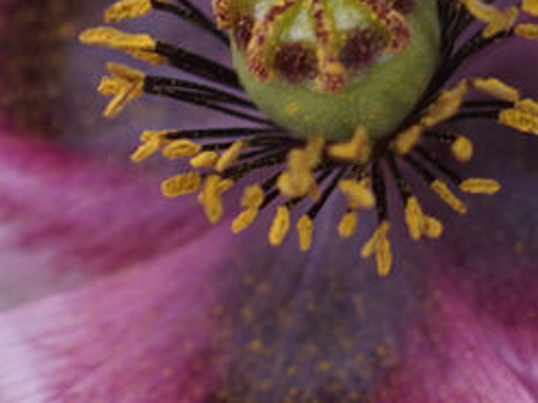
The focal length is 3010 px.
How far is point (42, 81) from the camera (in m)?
0.220
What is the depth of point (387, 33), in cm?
20.3
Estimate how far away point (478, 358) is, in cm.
20.3
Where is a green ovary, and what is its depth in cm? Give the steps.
Position in the image: (359, 87)
Endpoints: (261, 109), (437, 53)
Span in the image = sqrt((437 - 261)^2 + (109 - 53)^2) = 185 px
Physical span: about 1.3 cm
Distance = focal length * physical span / span in the image = 3010 * 1.3 / 185 = 21.2 cm
